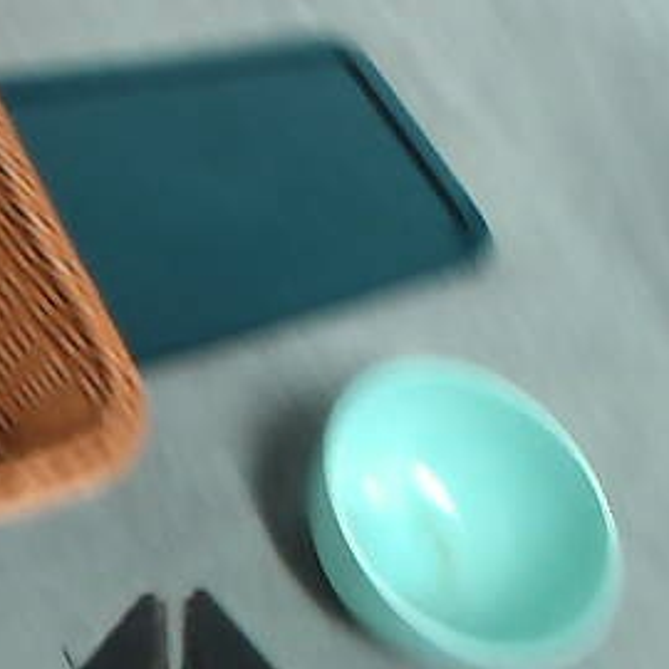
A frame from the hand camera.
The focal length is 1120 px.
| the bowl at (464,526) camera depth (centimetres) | 47 |
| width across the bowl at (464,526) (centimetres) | 12 |
